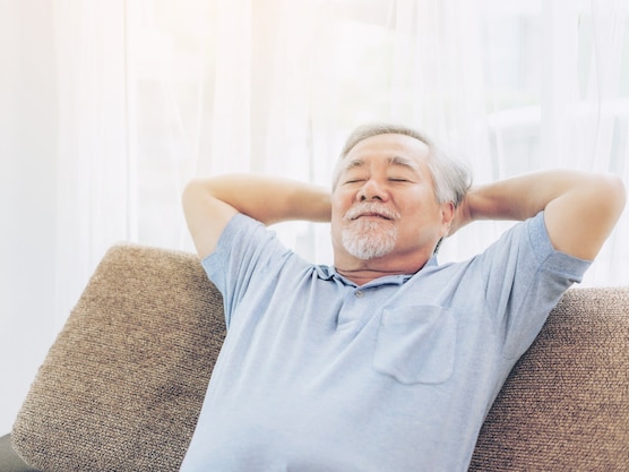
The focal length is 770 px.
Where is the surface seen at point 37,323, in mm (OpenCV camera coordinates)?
(-999, 315, 2785)

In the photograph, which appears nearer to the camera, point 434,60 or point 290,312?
point 290,312

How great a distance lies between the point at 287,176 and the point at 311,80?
265 mm

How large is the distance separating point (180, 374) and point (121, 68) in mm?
1191

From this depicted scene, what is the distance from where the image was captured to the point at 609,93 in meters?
1.71

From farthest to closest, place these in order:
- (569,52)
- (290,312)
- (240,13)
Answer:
(240,13) > (569,52) > (290,312)

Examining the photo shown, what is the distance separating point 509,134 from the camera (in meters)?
1.91

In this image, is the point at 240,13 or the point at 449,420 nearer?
the point at 449,420

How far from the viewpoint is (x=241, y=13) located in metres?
2.19

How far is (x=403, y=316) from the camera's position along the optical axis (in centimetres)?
139

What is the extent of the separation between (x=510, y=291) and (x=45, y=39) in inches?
79.9

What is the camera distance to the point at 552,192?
4.67 ft

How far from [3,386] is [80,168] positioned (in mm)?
888

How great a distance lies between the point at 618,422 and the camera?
1.27m

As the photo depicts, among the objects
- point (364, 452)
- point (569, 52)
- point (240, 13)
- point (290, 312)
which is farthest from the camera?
point (240, 13)

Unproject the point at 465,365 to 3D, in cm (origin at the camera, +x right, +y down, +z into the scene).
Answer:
(26, 22, 131)

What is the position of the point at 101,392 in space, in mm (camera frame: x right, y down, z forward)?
(-444, 325, 1604)

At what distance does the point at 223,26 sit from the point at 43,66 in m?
0.86

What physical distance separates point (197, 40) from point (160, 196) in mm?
500

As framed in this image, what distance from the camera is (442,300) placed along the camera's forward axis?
1.39m

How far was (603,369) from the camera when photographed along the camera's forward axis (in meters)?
1.31

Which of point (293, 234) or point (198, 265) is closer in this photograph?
point (198, 265)

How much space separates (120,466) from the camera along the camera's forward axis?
1532 millimetres
